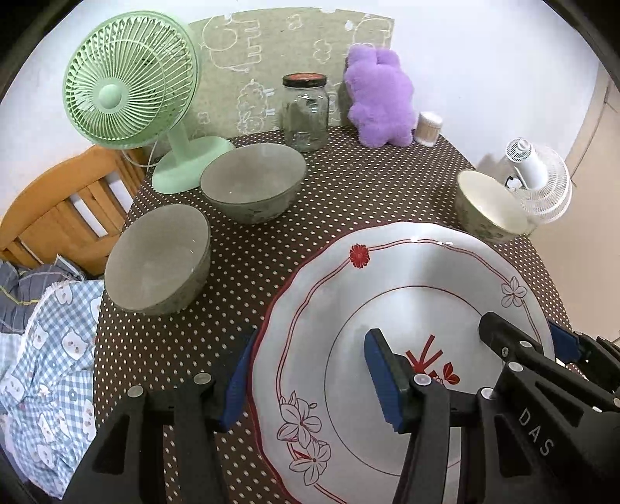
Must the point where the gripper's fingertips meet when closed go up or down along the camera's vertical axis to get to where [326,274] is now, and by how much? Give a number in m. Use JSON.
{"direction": "up", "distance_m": 0.032}

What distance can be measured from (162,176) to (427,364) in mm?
454

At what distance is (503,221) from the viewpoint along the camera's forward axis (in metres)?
0.27

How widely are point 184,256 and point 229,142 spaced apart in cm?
28.8

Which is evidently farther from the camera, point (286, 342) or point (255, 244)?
point (255, 244)

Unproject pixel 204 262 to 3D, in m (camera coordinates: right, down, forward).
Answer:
(-0.091, -0.006, 0.187)

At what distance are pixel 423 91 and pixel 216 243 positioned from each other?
558 millimetres

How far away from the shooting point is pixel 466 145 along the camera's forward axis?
54.4cm

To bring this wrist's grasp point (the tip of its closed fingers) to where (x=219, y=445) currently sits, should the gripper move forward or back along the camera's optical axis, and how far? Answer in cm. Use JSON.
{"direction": "forward", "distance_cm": 3.0}

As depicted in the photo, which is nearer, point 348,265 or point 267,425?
point 267,425

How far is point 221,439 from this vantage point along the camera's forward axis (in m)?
0.16

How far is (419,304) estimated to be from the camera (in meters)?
0.13

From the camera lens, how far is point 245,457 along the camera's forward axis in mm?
156

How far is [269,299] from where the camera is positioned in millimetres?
240

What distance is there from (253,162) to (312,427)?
0.980 feet

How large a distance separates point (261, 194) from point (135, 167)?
14.04 inches

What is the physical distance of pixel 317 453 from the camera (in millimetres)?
84

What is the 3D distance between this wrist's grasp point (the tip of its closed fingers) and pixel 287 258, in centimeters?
14.8

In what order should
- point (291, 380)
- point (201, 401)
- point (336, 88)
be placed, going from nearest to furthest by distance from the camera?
point (201, 401) < point (291, 380) < point (336, 88)

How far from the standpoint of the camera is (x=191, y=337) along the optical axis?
0.706ft

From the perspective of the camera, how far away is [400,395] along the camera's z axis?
0.07 meters

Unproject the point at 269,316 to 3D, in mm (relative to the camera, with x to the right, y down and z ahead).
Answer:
(-19, 22, 106)

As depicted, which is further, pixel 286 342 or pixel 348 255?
pixel 348 255

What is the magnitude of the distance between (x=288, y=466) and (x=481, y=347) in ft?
0.42

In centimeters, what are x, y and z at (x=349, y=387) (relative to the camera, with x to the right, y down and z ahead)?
(1.9, 6.1, 11.2)

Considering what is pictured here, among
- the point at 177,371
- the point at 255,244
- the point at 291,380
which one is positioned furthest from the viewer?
the point at 255,244

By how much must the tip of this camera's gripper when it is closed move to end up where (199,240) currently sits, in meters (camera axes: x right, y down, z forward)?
(-0.110, -0.063, 0.083)
